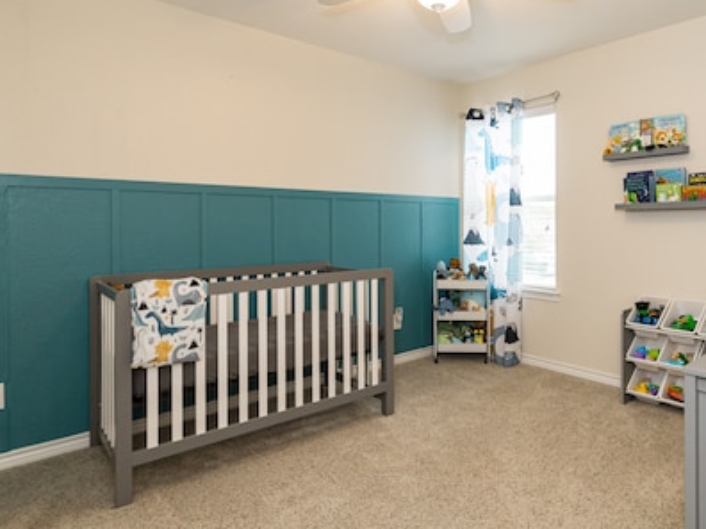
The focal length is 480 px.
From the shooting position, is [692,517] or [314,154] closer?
[692,517]

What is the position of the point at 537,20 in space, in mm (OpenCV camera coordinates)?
(1093, -1448, 2588)

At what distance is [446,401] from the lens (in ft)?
9.69

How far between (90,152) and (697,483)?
2.87m

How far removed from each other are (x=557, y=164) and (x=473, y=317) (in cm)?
132

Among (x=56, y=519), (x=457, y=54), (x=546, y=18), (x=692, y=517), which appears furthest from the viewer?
(x=457, y=54)

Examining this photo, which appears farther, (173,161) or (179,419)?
(173,161)

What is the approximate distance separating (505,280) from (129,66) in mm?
2779

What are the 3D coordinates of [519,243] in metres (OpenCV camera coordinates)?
(1.30, -0.17, 3.53)

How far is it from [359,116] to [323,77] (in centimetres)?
37

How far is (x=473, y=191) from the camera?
12.5 ft

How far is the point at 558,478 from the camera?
6.64 feet

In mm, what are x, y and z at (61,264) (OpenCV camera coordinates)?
(-1361, -19, 2599)

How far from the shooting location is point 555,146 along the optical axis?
3293 mm

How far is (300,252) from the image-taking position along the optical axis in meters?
3.31

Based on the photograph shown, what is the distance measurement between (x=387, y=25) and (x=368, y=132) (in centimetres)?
87

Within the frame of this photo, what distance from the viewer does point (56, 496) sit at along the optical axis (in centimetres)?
226

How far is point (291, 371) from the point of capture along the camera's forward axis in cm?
276

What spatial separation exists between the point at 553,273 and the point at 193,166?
255 centimetres

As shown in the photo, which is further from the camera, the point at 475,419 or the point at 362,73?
the point at 362,73

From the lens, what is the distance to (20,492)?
2.32m

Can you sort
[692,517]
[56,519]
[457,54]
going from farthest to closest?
[457,54]
[56,519]
[692,517]

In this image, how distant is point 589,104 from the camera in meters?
3.02
